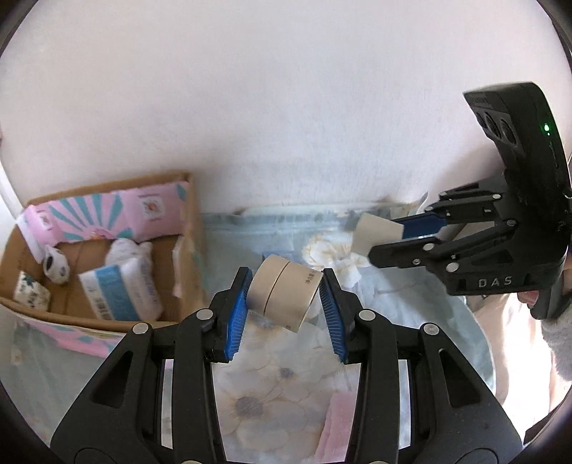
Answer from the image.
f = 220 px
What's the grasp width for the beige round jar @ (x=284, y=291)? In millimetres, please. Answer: 30 mm
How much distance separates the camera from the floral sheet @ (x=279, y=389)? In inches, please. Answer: Somewhere near 5.8 in.
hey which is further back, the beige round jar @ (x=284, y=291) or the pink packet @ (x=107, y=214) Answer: The pink packet is more distant.
